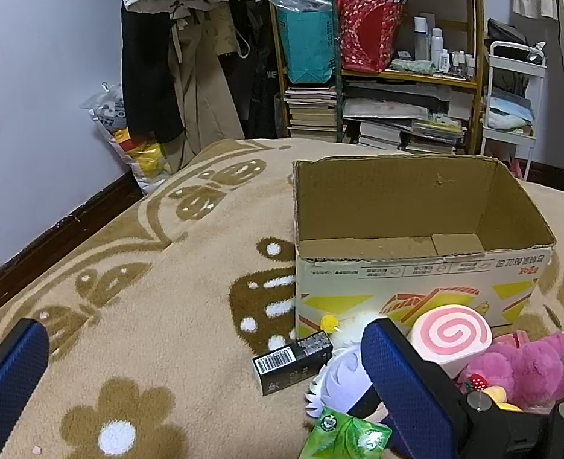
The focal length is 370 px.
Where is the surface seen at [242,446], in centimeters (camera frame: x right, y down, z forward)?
(-2.3, 17.3, 26.1)

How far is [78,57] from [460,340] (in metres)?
1.332

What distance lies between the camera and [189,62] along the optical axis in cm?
110.0

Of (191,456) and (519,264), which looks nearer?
(191,456)

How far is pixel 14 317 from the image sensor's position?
0.366m

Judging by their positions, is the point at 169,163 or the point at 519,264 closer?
the point at 519,264

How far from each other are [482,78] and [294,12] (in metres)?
0.628

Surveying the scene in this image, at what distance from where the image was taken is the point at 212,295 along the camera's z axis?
389 millimetres

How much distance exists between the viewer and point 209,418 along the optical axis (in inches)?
11.01

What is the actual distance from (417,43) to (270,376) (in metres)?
1.182

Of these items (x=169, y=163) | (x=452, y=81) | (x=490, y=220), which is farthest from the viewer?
(x=169, y=163)

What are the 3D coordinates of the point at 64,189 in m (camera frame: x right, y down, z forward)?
(-0.757, -0.138, 1.145)

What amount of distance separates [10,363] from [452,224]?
1.503 feet

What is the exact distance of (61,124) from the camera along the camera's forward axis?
1066 millimetres

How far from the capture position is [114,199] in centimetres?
136.0

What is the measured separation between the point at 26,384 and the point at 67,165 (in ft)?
4.206

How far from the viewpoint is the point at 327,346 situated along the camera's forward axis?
28.9 cm

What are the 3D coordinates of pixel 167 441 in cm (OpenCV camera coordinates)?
(-8.5, 17.5, 25.9)

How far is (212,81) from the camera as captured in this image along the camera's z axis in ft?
3.849

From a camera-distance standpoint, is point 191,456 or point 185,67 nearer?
point 191,456

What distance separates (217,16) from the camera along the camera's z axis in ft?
3.565

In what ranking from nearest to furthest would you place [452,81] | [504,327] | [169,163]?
[504,327], [452,81], [169,163]

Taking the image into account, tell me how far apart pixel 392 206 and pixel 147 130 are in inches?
38.80
